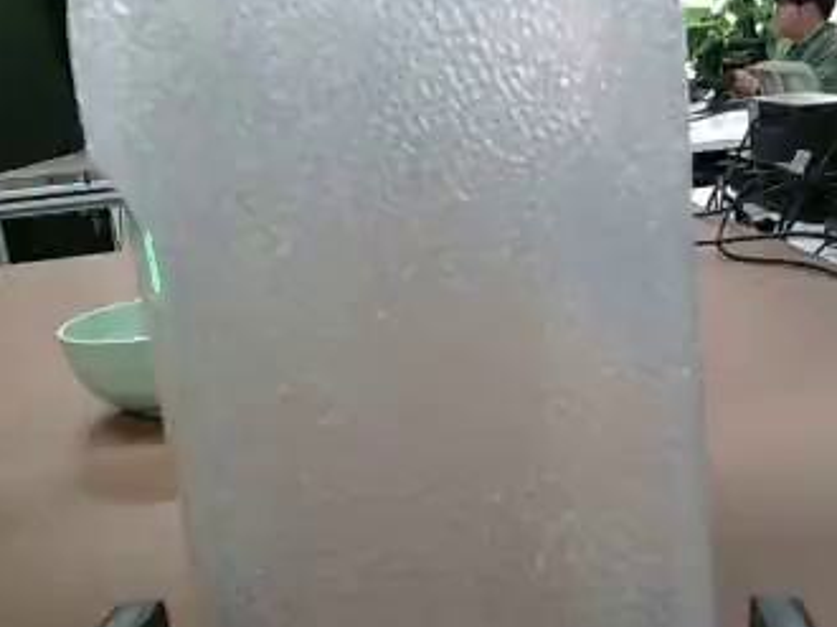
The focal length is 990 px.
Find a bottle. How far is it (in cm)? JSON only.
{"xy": [422, 290], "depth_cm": 11.9}
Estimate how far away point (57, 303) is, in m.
0.994
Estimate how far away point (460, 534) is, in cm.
12.6
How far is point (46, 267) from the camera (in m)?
1.239
